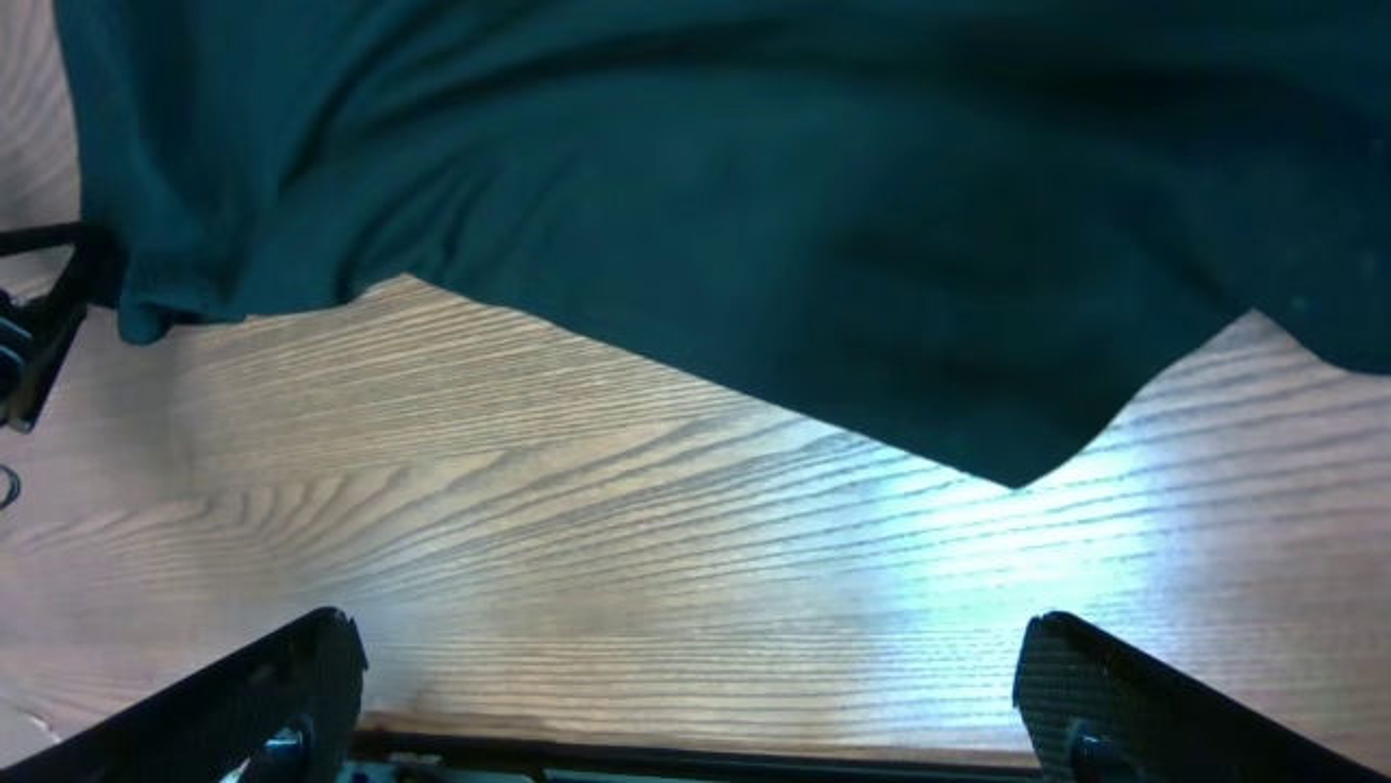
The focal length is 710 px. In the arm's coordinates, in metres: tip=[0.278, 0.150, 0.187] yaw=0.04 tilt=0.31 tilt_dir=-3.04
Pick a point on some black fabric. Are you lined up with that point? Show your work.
Black fabric: at (916, 209)
Going straight down, the gripper lands at: (848, 273)
Gap right in the image ≈ 0.021 m
Gap up in the image ≈ 0.024 m
Image right, in the arm's axes = (cos(yaw), sin(yaw)) = (cos(0.04), sin(0.04)) = (0.999, 0.040)
Image up, in the arm's axes = (-sin(yaw), cos(yaw)) = (-0.040, 0.999)
Move = gap right × image right + gap up × image up = 0.021 × (0.999, 0.040) + 0.024 × (-0.040, 0.999) = (0.020, 0.025) m
New position = tip + move = (0.278, 0.150) + (0.020, 0.025) = (0.298, 0.175) m
Length of the move = √(0.020² + 0.025²) = 0.032 m
Lined up (within 0.02 m)? 0.032 ≥ 0.02, so no
